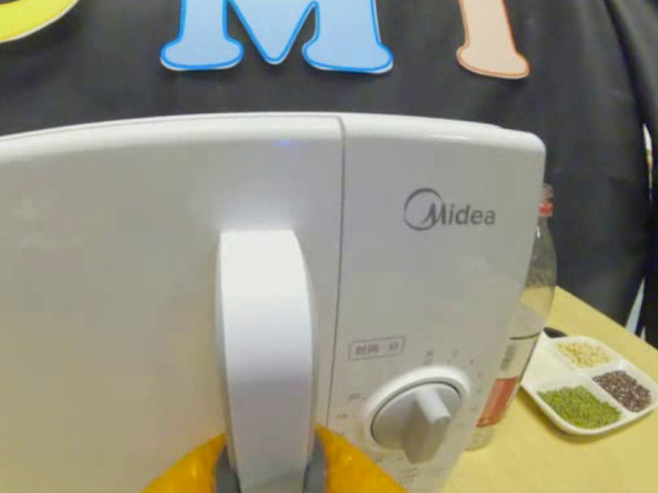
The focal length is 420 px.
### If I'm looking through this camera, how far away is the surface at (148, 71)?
50.5 cm

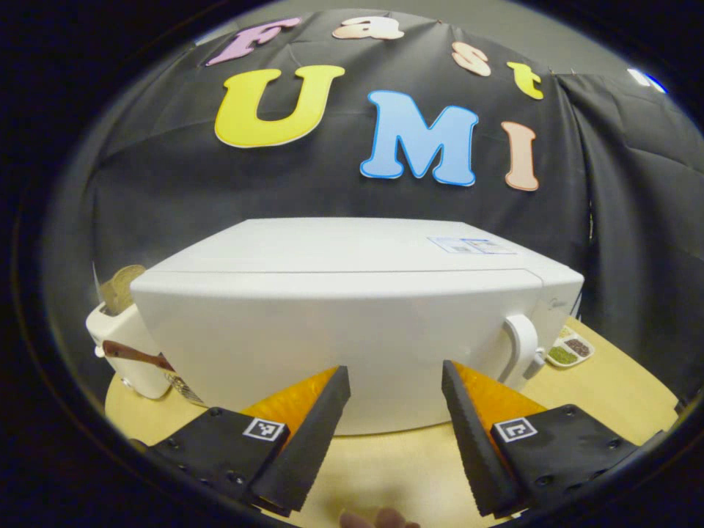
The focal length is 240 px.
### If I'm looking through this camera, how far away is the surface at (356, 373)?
17.0 cm

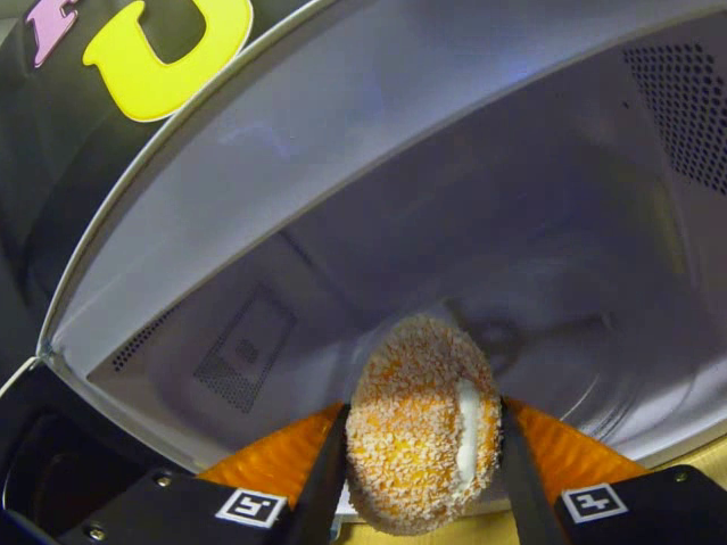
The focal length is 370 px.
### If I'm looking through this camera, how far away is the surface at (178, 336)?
21.2 cm

